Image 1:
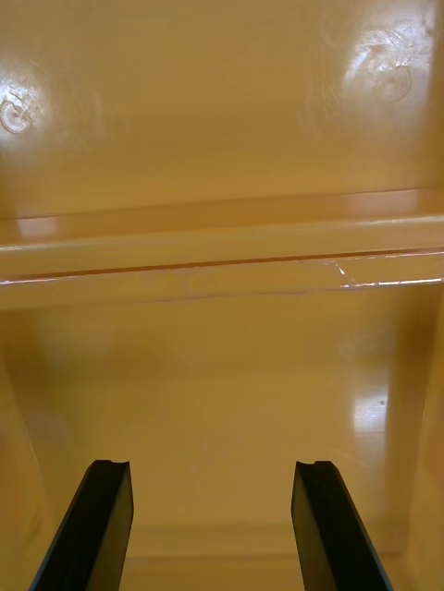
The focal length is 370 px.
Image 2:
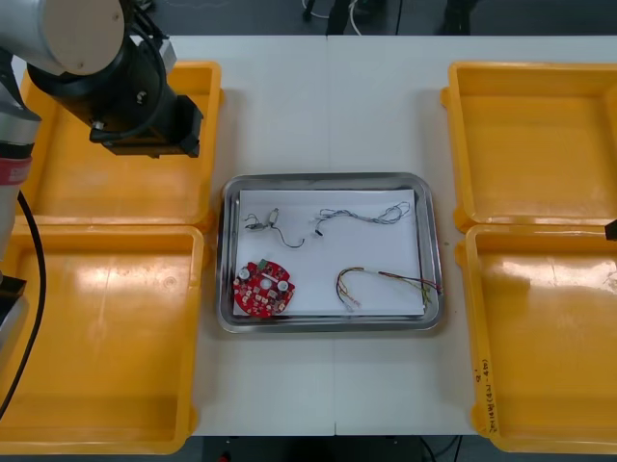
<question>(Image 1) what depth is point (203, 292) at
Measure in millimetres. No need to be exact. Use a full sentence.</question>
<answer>Point (203, 292) has a depth from the camera of 171 mm.</answer>
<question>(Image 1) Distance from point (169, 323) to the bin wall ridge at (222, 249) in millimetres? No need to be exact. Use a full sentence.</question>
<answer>The bin wall ridge at (222, 249) and point (169, 323) sit about 99 mm from each other.</answer>
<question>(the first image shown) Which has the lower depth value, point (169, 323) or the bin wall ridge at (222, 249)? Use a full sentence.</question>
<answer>Of point (169, 323) and the bin wall ridge at (222, 249), the one in front from the camera's view is the bin wall ridge at (222, 249).</answer>
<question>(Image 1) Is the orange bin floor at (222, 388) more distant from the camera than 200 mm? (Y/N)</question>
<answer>Y.</answer>
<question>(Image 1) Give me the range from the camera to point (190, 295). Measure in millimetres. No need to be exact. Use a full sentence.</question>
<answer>Point (190, 295) sits 172 mm from the camera.</answer>
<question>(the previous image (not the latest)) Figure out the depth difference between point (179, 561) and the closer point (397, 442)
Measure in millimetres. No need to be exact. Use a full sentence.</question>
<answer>Subtracting the depth of point (397, 442) from that of point (179, 561) gives 47 mm.</answer>
